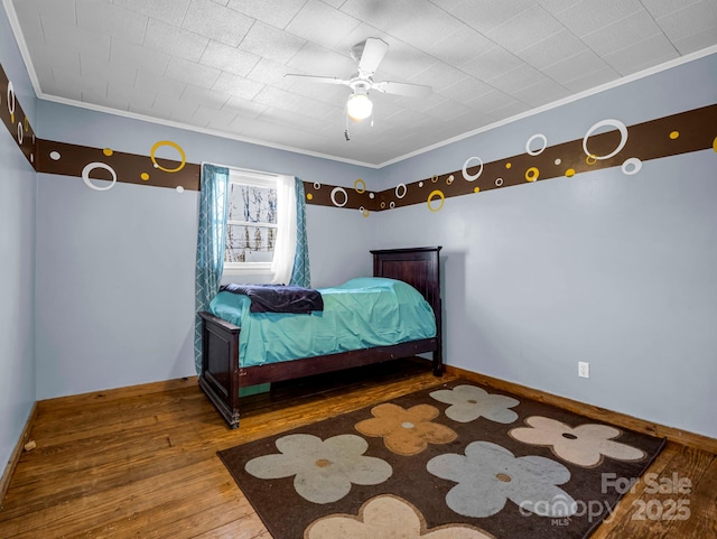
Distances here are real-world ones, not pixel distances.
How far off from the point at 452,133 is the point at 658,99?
5.39ft

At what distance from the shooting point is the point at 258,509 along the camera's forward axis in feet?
5.37

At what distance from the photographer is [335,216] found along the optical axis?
4391mm

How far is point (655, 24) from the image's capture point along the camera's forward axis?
1.95m

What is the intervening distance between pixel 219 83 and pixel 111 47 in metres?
0.64

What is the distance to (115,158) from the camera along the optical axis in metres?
3.04

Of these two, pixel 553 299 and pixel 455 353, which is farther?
pixel 455 353

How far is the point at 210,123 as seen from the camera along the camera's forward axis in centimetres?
332

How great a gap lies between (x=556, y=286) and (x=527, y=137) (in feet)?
4.33

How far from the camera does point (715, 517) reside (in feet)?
5.19

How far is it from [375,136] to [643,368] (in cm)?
296

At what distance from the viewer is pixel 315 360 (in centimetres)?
286

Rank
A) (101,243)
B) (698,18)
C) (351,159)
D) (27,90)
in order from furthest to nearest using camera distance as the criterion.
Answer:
(351,159) → (101,243) → (27,90) → (698,18)

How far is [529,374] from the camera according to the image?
3.10 meters

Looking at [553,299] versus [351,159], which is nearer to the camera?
[553,299]

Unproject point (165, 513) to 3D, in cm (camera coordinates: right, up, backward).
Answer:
(-86, -109, -161)

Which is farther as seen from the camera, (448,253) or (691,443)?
(448,253)

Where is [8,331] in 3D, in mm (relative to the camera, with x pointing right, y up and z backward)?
(-1813, -319, -1867)

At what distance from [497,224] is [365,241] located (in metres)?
1.79

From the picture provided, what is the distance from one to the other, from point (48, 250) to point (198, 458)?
203 centimetres

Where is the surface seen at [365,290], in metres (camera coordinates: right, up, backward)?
(0.07, -0.20, -3.41)

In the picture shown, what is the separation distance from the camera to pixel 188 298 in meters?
3.36

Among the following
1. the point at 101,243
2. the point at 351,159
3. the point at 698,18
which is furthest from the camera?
the point at 351,159
